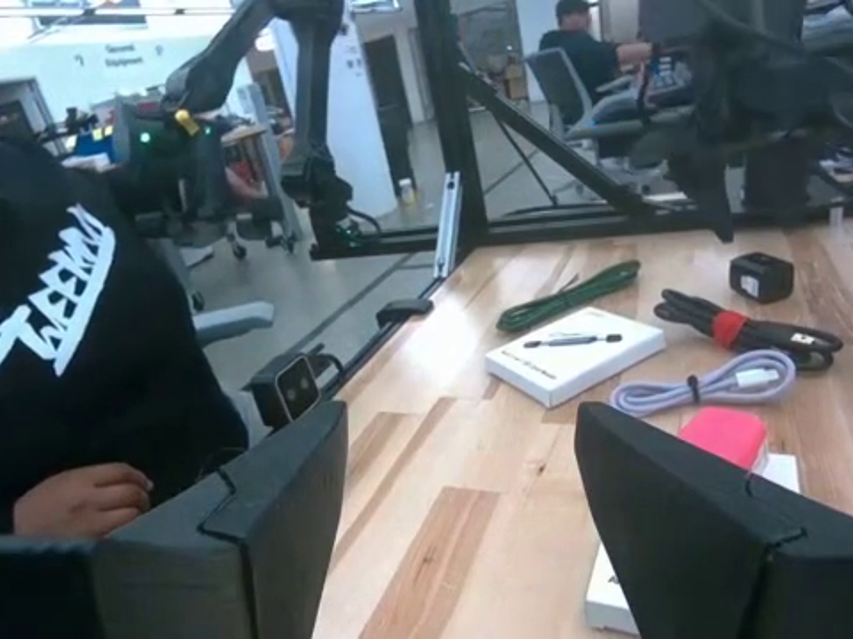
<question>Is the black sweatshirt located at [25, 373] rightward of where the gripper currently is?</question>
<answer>No.</answer>
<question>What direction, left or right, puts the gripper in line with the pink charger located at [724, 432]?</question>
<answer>Right, judging by the image.</answer>
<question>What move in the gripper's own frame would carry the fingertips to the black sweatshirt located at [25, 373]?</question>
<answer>It's 284 mm to the left, 122 mm down and 272 mm forward.</answer>
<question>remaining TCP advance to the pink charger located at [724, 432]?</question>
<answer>Estimated 145 mm.</answer>
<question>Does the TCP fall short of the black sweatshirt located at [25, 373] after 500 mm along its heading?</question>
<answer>No.</answer>
